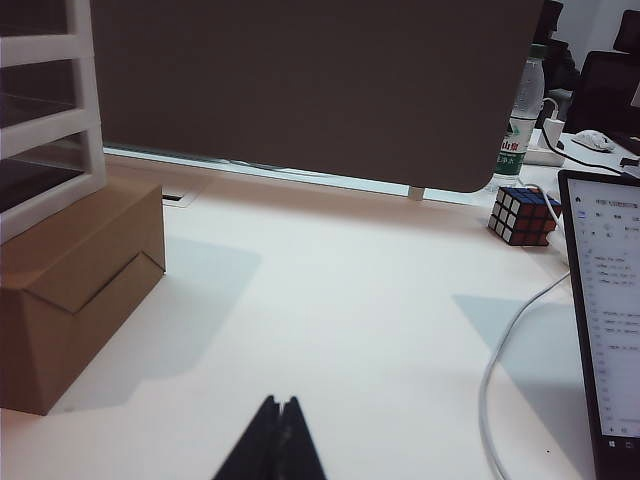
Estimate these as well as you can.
Q: Estimate the distance between the camera and the spot at pixel x=420, y=195. I need it in inches. Roughly is fine. Reply in plain English.
A: Somewhere near 27 inches.
Q: Determine whether the spot at pixel x=414, y=298 or the spot at pixel x=567, y=399 is closer to the camera. Reply in plain English.
A: The closer one is the spot at pixel x=567, y=399.
Q: What's the z-distance of the spot at pixel x=604, y=268 from the camera, in inches? Roughly is fine. Reply in plain English.
A: Approximately 12 inches.
Q: Depth to the spot at pixel x=203, y=146, please. I need it in inches. Roughly is fine. Reply in plain English.
A: Roughly 26 inches.
